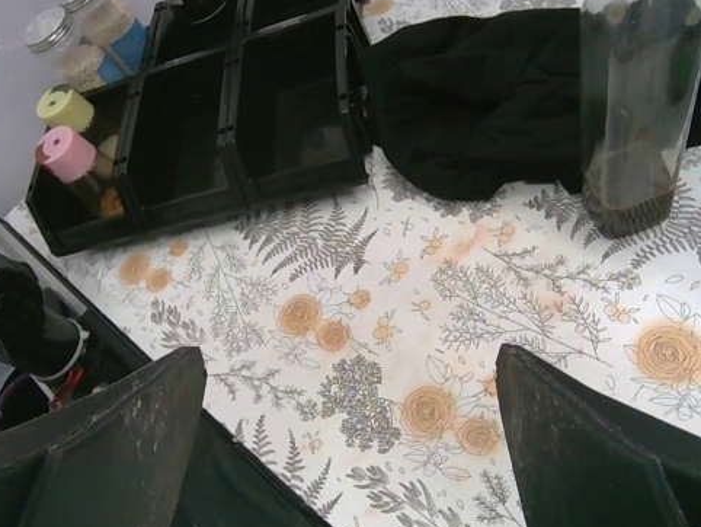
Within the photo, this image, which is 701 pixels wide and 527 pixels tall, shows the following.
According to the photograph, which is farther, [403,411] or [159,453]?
[403,411]

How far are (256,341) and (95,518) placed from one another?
1.389 ft

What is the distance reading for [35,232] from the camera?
0.699 meters

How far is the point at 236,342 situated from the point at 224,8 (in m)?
0.396

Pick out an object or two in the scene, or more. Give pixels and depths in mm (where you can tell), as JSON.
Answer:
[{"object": "pink-lidded shaker", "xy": [67, 152], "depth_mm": 562}, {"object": "clear gold-spouted bottle", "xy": [637, 76]}]

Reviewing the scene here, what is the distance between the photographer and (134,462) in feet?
0.332

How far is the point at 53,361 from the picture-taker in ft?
1.723

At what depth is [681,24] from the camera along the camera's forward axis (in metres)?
0.281

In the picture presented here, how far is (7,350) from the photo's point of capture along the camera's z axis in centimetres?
48.4

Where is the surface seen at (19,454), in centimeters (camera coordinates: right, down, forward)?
(-4.5, 2.6, 7.5)

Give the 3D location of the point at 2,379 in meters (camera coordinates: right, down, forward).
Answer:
(-0.373, 0.124, 0.604)

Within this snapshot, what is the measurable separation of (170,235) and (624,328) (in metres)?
0.447

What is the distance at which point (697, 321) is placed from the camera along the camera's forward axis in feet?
1.272

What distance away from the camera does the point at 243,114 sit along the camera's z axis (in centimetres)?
55.5

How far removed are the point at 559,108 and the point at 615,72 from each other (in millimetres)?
135

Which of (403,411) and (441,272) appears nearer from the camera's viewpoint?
(403,411)

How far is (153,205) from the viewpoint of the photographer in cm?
57.1

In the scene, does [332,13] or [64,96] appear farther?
[64,96]
